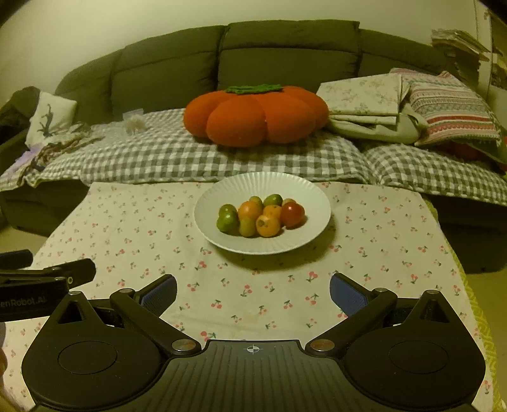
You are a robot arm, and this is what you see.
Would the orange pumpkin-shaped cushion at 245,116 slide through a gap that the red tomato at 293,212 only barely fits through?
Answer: no
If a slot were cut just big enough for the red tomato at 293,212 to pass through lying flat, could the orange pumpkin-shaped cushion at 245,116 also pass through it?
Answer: no
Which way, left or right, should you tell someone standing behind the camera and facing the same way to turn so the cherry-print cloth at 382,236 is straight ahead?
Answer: right
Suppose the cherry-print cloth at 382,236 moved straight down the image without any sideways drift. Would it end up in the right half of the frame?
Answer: yes
